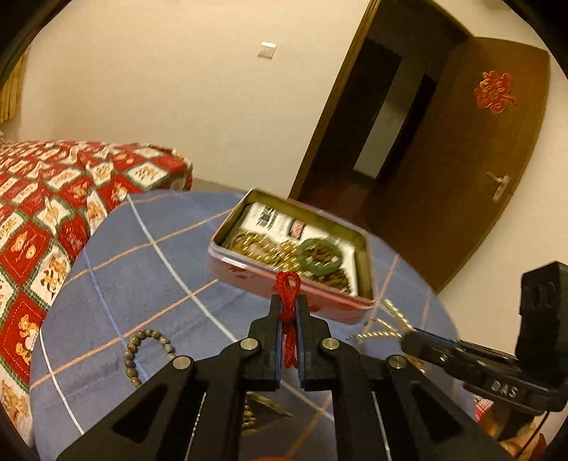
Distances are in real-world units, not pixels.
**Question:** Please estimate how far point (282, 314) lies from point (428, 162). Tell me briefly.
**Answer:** I get 1636 millimetres.

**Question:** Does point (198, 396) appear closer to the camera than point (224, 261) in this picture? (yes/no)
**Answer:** yes

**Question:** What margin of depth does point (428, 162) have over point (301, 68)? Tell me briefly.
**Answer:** I'd say 272 millimetres.

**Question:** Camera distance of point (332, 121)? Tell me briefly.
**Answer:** 2539 millimetres, roughly.

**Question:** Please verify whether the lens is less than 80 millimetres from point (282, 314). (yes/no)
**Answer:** no

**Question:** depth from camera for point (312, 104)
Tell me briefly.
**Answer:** About 1107 millimetres.

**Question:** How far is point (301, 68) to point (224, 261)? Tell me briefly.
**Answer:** Close to 1277 millimetres.

